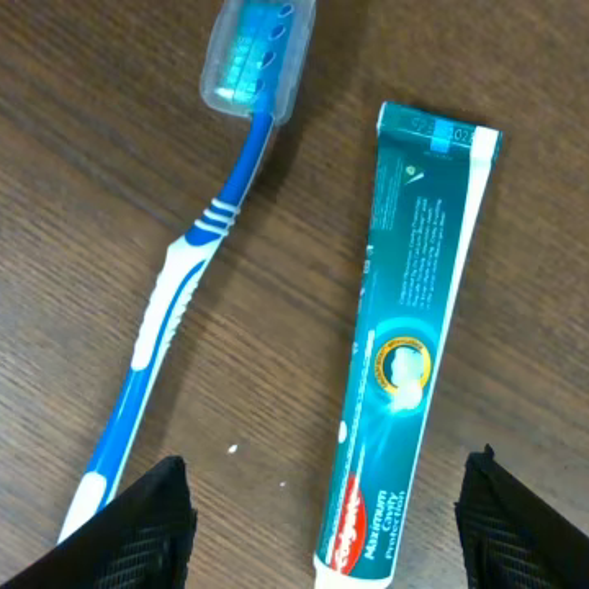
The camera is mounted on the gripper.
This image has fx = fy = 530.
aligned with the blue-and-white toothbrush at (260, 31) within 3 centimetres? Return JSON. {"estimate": false}
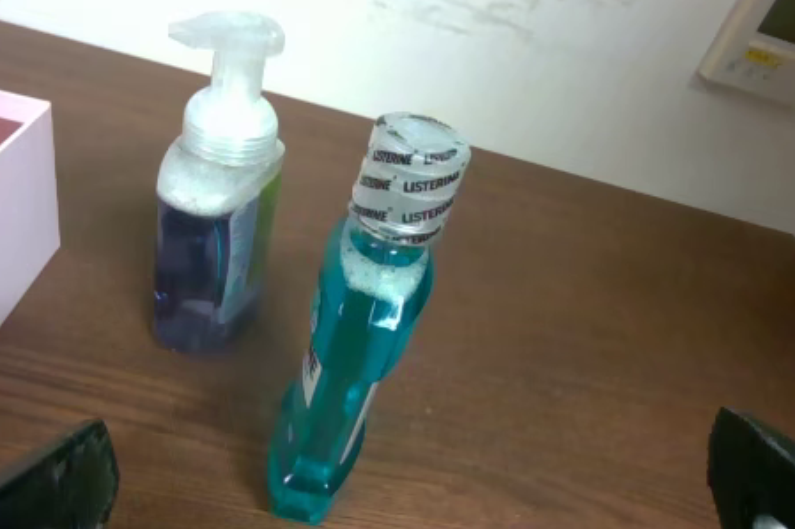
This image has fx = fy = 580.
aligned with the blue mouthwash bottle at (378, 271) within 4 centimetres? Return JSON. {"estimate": true}
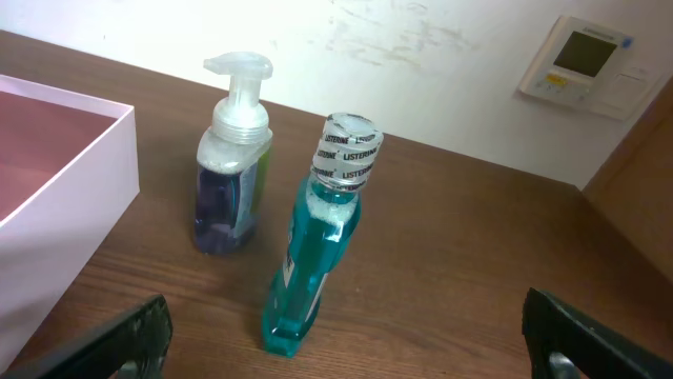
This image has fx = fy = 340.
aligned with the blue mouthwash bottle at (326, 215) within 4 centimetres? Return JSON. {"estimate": true}
